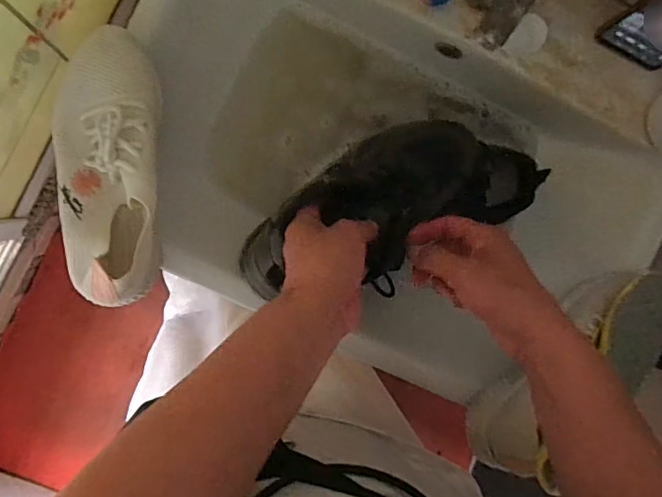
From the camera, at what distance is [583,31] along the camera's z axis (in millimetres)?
545

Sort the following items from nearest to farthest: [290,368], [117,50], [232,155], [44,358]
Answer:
[290,368], [117,50], [232,155], [44,358]

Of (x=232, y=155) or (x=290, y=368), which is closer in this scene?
(x=290, y=368)

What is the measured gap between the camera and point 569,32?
545mm

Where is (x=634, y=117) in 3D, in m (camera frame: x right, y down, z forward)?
(0.330, -0.146, 0.576)

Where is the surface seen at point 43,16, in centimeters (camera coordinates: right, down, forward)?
(-41.1, -33.2, 67.0)

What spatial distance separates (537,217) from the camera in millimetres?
683

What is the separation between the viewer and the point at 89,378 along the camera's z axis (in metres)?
1.34

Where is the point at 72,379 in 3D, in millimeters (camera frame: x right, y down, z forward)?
(-685, 341, 1330)

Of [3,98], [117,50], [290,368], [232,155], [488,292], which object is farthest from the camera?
[3,98]

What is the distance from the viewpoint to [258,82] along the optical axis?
594 millimetres

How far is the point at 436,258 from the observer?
1.338 feet

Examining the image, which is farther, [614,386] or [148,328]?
[148,328]

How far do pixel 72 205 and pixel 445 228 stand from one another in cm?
32.9

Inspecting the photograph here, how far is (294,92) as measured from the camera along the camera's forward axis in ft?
1.99

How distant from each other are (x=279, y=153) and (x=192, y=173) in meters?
0.11

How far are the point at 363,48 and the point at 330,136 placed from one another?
11.2 cm

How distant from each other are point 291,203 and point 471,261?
15.9cm

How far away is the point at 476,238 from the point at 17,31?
2.100 ft

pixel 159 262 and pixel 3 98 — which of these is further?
pixel 3 98

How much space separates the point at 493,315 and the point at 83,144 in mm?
377

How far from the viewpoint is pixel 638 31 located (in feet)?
1.70

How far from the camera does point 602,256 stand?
2.096ft
